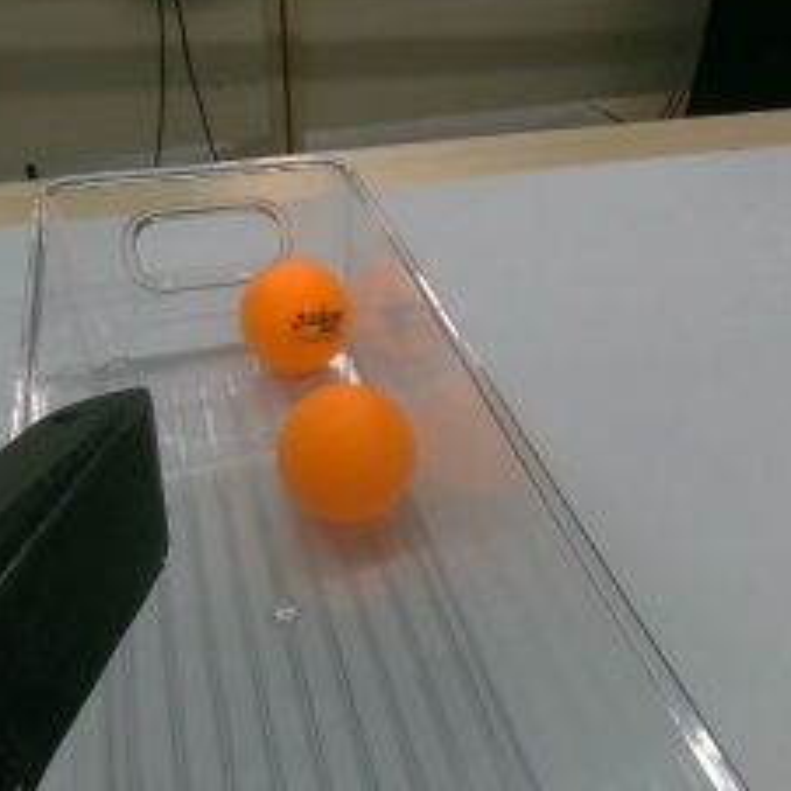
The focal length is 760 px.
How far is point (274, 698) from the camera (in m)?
0.190
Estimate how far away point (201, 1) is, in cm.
133.5
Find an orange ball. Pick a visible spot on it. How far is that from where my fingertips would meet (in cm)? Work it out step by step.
Where the fingertips would meet: at (492, 422), depth: about 11.4 cm
Orange ball: at (348, 446), depth: about 20.7 cm
Forward = object depth - fingertip depth = 20.7 - 11.4 = 9.3 cm
Right of the fingertips: about -3.1 cm
Down from the fingertips: about 1.3 cm
Distance = sqrt(forward^2 + right^2 + down^2) = sqrt(9.3^2 + (-3.1)^2 + 1.3^2) = 9.9 cm
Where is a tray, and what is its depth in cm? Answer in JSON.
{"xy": [414, 649], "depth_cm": 20.3}
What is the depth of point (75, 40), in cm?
128.5
